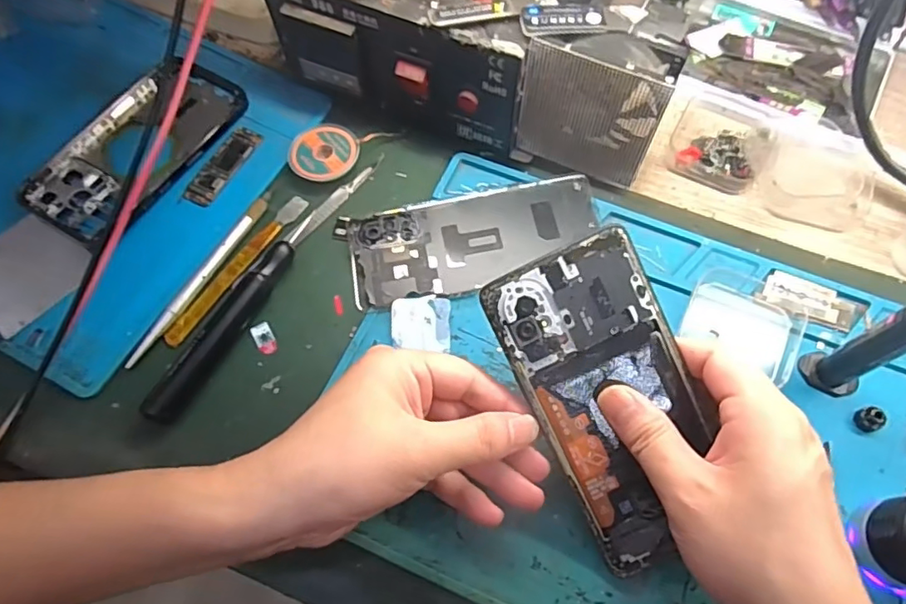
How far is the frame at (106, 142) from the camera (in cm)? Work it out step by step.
Edges: (53, 224), (213, 74)
Real size across the line of sight ≈ 14.4 cm
Size in pixels = sqrt((213 - 53)^2 + (224 - 74)^2) = 219 px
Focal length ≈ 560 px
Distance from the camera = focal length * real size / size in pixels = 560 * 14.4 / 219 = 36.8 cm
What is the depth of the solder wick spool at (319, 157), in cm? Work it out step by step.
Edges: (287, 153), (359, 153)
Real size across the line of sight ≈ 4.7 cm
Size in pixels = 359 - 287 = 72 px
Distance from the camera = focal length * real size / size in pixels = 560 * 4.7 / 72 = 36.6 cm
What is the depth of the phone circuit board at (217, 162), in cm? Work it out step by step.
Edges: (252, 131), (192, 203)
Real size across the line of sight ≈ 6.1 cm
Size in pixels = sqrt((252 - 192)^2 + (203 - 131)^2) = 94 px
Distance from the camera = focal length * real size / size in pixels = 560 * 6.1 / 94 = 36.3 cm
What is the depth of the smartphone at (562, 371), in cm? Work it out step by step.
Edges: (531, 262), (671, 542)
Real size across the line of sight ≈ 14.8 cm
Size in pixels = sqrt((671 - 531)^2 + (542 - 262)^2) = 313 px
Distance from the camera = focal length * real size / size in pixels = 560 * 14.8 / 313 = 26.5 cm
